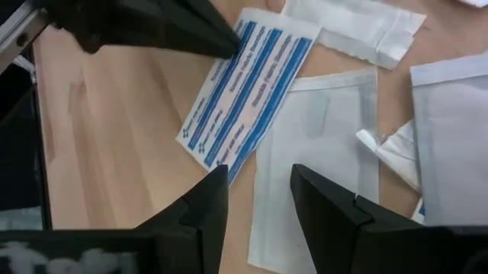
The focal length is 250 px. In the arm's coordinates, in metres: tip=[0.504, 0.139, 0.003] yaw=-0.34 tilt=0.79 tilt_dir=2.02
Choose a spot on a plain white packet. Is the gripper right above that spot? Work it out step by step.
Plain white packet: pixel (324, 141)
Spot straight below the gripper: (271, 179)
Gap right in the picture: about 0.024 m
Gap up in the picture: about 0.015 m
Picture right, in the arm's axes = (cos(yaw), sin(yaw)) = (cos(-0.34), sin(-0.34)) = (0.943, -0.333)
Picture up, in the arm's axes = (-sin(yaw), cos(yaw)) = (0.333, 0.943)
Move = gap right * picture right + gap up * picture up = 0.024 * (0.943, -0.333) + 0.015 * (0.333, 0.943) = (0.028, 0.006) m
Goal = tip + move = (0.504, 0.139) + (0.028, 0.006) = (0.532, 0.145) m
Distance to move = sqrt(0.028^2 + 0.006^2) = 0.029 m
Lined up (within 0.02 m)? 0.029 >= 0.02, so no
